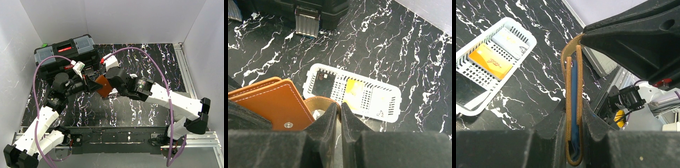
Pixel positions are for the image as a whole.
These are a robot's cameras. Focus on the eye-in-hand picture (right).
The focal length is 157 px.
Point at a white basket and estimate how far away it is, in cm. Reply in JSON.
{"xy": [520, 27], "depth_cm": 44.0}
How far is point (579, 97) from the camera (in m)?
0.104
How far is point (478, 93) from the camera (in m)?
0.333
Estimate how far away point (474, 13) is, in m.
0.409
